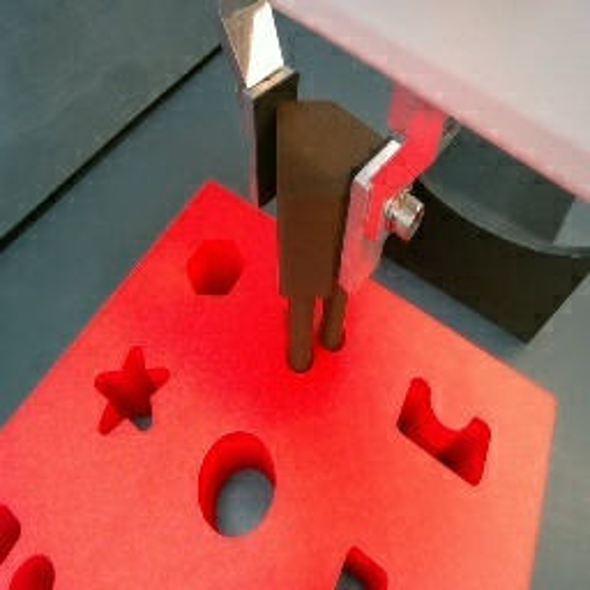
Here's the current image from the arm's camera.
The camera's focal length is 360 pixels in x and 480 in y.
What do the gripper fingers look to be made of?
They look like metal, with a dark pad on the inner face of one.

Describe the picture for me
A gripper holds a brown two-pronged piece at a red board with shaped cutouts, on a dark grey surface.

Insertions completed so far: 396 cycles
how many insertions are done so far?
396 cycles have been completed so far.

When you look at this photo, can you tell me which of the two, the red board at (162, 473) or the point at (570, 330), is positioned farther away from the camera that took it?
The point at (570, 330)

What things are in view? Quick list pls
gripper, two-pronged part, board with cutouts, curved dark part

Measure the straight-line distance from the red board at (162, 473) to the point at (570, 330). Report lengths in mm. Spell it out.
Two hundred seventy-seven millimetres

